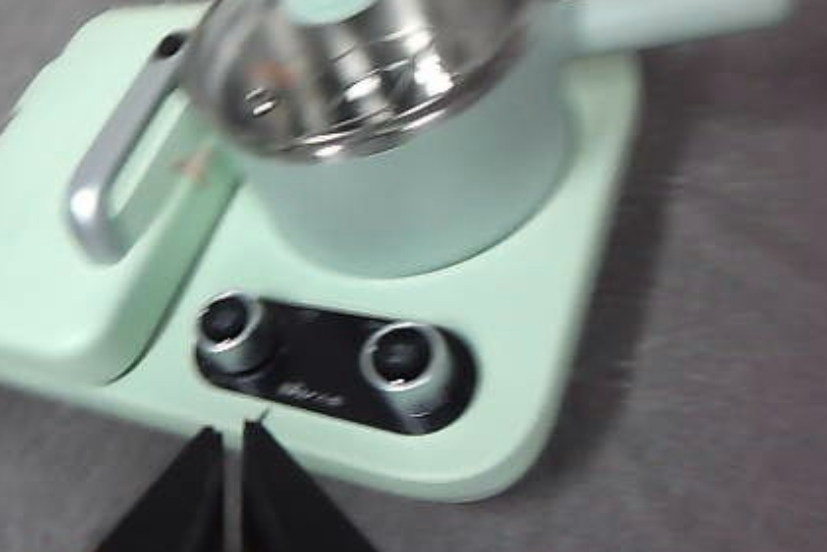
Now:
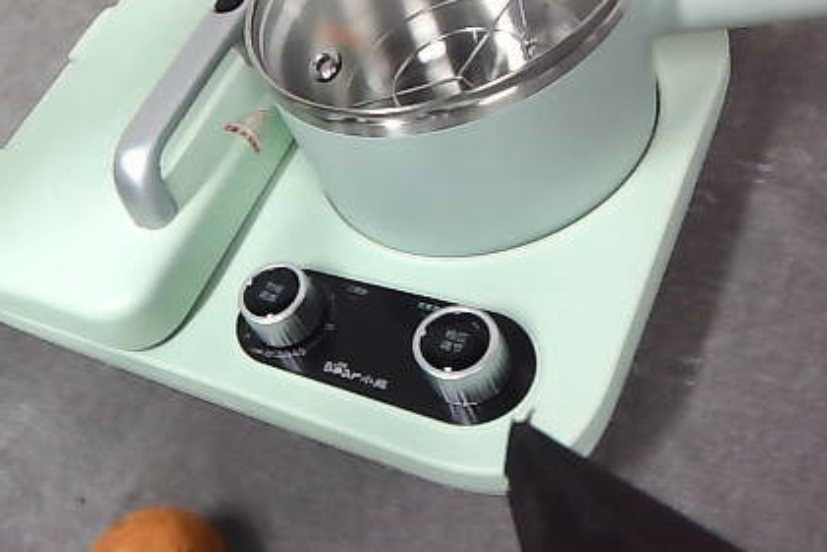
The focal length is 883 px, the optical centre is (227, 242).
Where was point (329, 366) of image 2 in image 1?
[284, 387]
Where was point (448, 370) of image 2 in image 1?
[399, 382]
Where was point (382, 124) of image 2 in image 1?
[319, 151]
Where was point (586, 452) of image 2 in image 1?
[535, 455]
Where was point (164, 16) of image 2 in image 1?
[107, 64]
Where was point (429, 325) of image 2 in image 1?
[378, 340]
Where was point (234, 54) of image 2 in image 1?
[175, 97]
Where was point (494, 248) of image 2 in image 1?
[433, 266]
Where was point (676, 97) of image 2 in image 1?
[592, 117]
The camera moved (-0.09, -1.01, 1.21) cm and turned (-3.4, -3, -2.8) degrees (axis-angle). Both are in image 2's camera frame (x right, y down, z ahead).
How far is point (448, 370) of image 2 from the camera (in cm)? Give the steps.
In image 1: (399, 382)
Lens distortion: small
Without the rotation = (399, 382) rotated by (3.4, 3, 2.8) degrees = (440, 339)
Parallax in y = 339 − 370 = -31 px
Pixels from centre = 339 − 242 = 97 px
Depth = (focal length × move down − pixels from centre × move ahead) ÷ parallax = (883 × (-1.01) − 97 × 1.21) ÷ (-31) = (-891.83 − 117.37) ÷ (-31) = -1009.2 ÷ (-31) = 32.6 cm
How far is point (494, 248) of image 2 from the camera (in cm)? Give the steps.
In image 1: (433, 266)
Lens distortion: small
Without the rotation = (433, 266) rotated by (3.4, 3, 2.8) degrees = (482, 225)
Parallax in y = 225 − 248 = -23 px
Pixels from centre = 225 − 242 = -17 px
Depth = (focal length × move down − pixels from centre × move ahead) ÷ parallax = (883 × (-1.01) − (-17) × 1.21) ÷ (-23) = (-891.83 − (-20.57)) ÷ (-23) = -871.26 ÷ (-23) = 37.9 cm
